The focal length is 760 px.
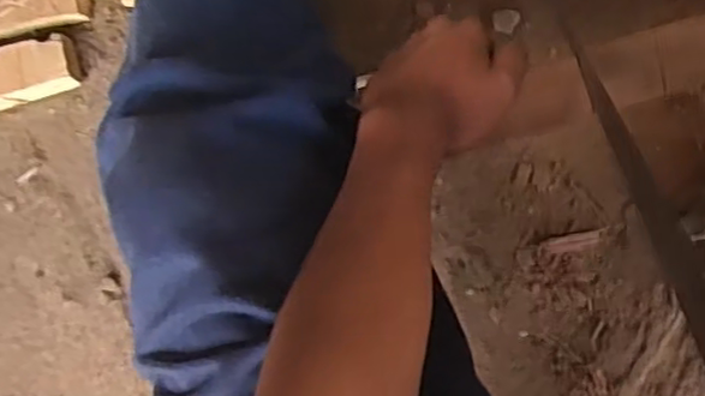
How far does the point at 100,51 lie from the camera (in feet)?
2.375

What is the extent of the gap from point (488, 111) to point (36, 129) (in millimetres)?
434

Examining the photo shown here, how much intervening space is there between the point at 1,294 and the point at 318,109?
0.405 m

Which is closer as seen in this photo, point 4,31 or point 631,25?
point 631,25

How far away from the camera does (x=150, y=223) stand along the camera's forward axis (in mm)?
383

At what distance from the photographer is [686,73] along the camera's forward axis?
18.42 inches

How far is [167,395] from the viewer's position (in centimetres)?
38.6

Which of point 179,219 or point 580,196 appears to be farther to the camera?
point 580,196

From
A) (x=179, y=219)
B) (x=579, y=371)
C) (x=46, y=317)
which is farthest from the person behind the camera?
(x=46, y=317)

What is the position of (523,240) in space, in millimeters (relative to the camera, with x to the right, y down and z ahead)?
(145, 36, 626)

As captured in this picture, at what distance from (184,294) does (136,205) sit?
48mm

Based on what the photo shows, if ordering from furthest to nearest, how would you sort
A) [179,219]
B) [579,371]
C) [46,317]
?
[46,317] → [579,371] → [179,219]

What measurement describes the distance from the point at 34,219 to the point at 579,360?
0.477 m

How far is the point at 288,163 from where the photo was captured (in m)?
0.422

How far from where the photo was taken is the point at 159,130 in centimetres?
40.5

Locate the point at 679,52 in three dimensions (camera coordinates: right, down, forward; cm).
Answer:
(21.0, -9.4, 46.6)

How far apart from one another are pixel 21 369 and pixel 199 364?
15.12 inches

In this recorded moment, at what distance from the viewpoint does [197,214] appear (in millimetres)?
382

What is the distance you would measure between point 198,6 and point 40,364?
36.0cm

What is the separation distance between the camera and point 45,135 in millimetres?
724

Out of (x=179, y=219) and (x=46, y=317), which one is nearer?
(x=179, y=219)

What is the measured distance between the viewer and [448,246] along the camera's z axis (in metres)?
0.632

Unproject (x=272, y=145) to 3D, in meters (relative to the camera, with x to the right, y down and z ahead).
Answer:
(-0.038, -0.026, 0.421)
